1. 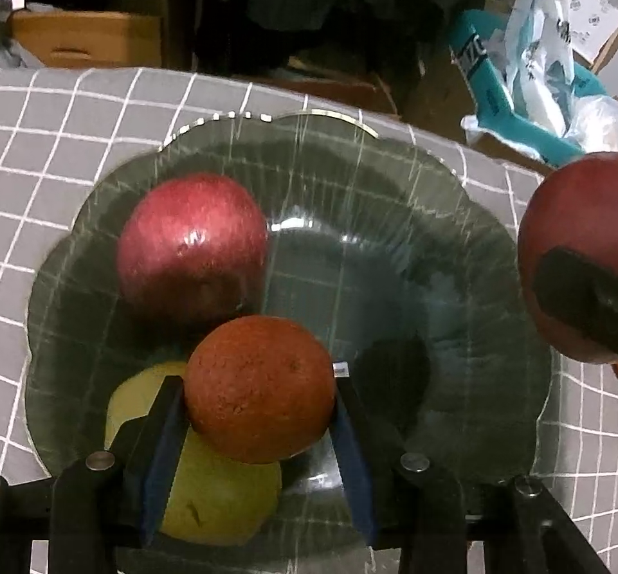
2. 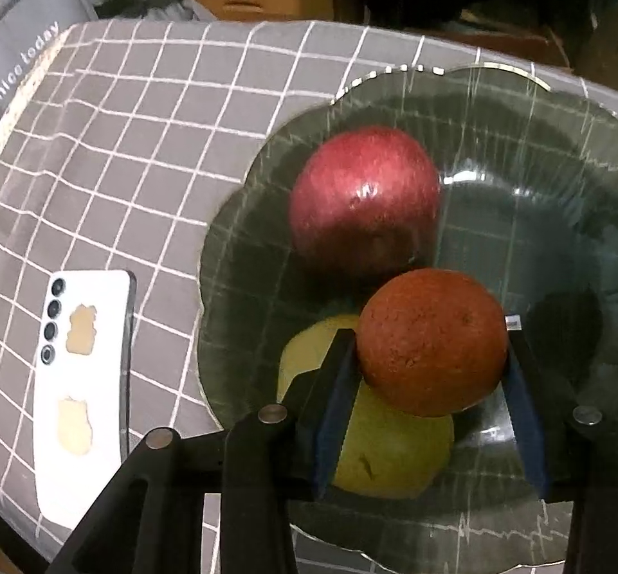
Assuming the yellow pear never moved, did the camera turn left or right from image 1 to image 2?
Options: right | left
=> left
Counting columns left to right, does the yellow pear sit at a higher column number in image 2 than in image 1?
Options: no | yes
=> yes
